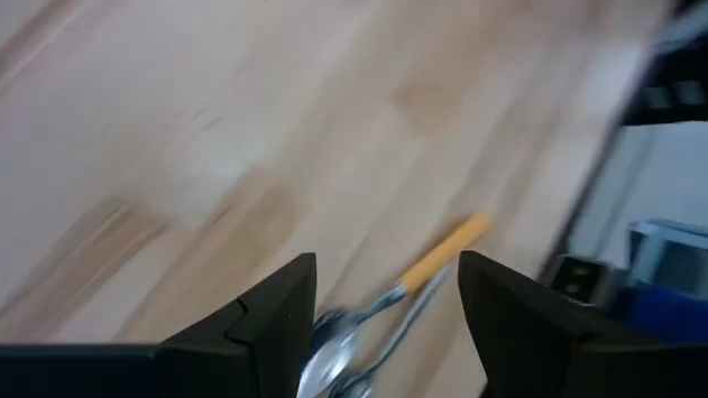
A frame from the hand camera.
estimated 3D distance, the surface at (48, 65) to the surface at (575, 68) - 39.7 cm
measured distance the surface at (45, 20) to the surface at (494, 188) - 29.1 cm
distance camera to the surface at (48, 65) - 15.1 cm
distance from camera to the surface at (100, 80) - 16.0 cm
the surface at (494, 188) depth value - 29.8 cm
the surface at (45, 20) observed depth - 14.9 cm
